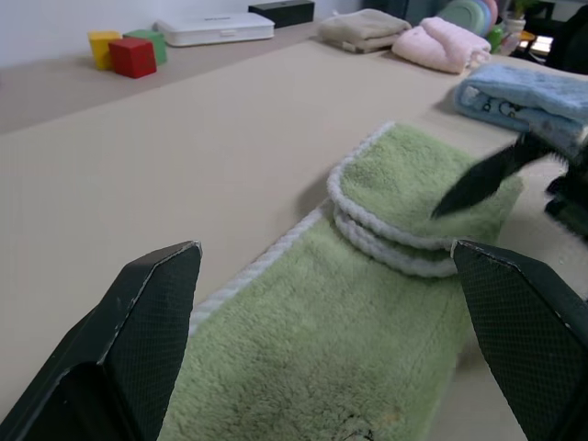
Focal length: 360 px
Prompt: What depth does the camera see the spot at column 149, row 423 at (cm)? Leave out the unit.
Response: 6.7

Prompt: 40 centimetres — is the spot at column 271, row 200 closer than that to the camera?
Response: yes

Prompt: How far off is the spot at column 274, row 277 from whoever took this picture (cm)? Leave out the unit.
Response: 21.2

Prompt: From the camera, how far is the spot at column 327, row 20 (cm)? Leave out the unit.
Response: 66.3

Prompt: Range to the spot at column 244, row 33 (cm)? Leave out the unit.
Response: 63.9

Prompt: At what distance from the camera does the spot at column 480, row 251 appear (cm)? Leave out the unit.
Response: 8.7

